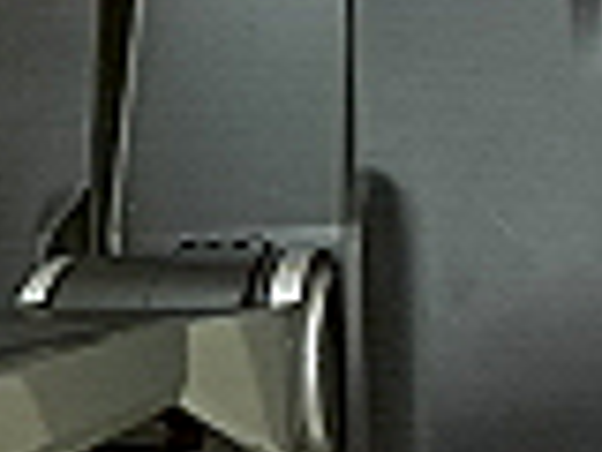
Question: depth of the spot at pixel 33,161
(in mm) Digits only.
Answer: 491

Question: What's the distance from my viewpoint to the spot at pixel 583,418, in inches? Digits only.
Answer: 14.6

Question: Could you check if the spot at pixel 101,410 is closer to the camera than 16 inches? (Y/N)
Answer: Y.

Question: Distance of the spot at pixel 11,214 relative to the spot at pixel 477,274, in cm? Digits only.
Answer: 33.0

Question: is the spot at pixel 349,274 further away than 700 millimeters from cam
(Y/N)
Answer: N.

